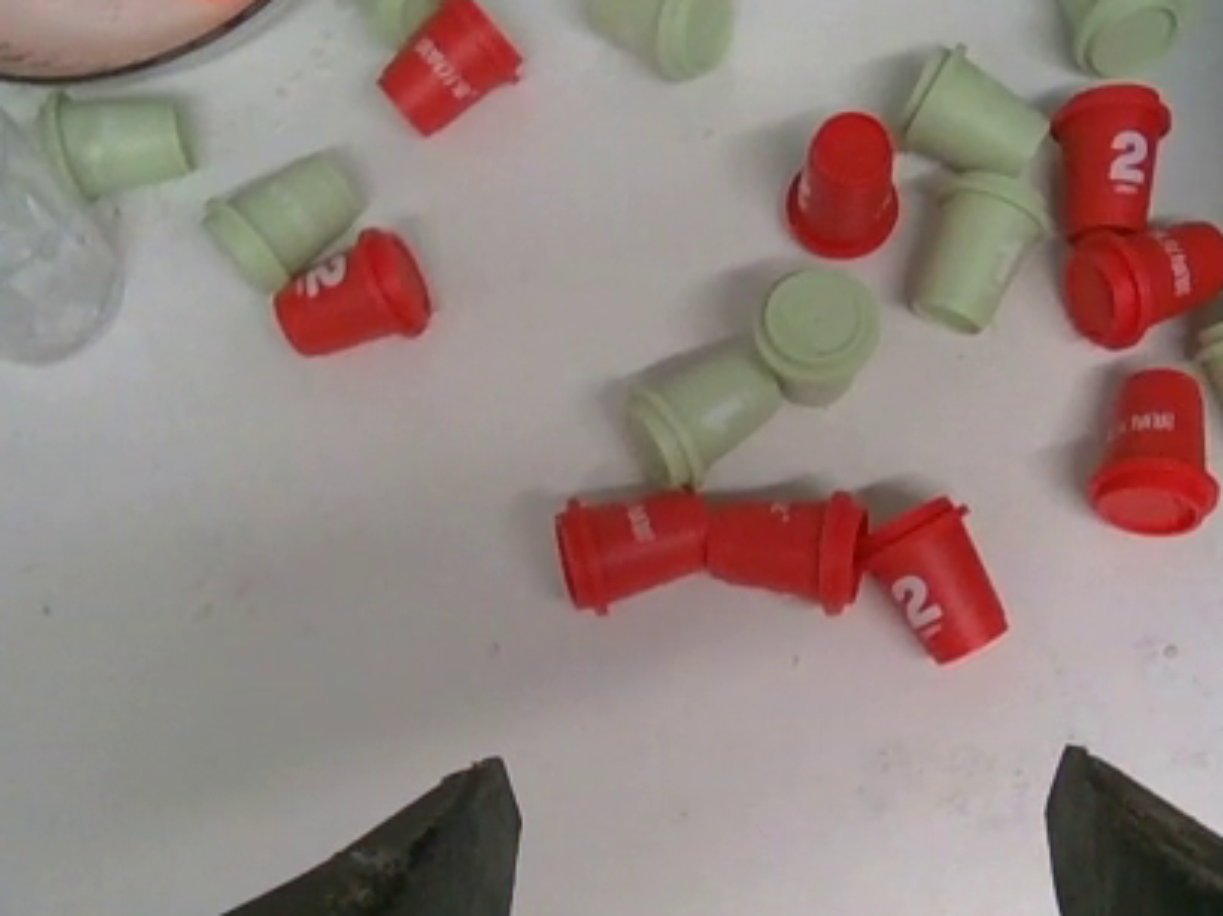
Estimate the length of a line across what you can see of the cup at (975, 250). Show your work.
Real span: about 4.8 cm
Edges: (939, 324), (1012, 178)
Span in pixels = sqrt((1012 - 939)^2 + (324 - 178)^2) = 163 px
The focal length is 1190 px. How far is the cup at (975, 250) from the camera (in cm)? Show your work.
Depth = focal length * real span / span in pixels = 1190 * 4.8 / 163 = 35.0 cm
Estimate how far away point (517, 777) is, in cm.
36.3
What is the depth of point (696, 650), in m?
0.367
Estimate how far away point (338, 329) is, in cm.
37.7
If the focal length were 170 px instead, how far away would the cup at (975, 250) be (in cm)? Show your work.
Depth = focal length * real span / span in pixels = 170 * 4.8 / 163 = 5.0 cm
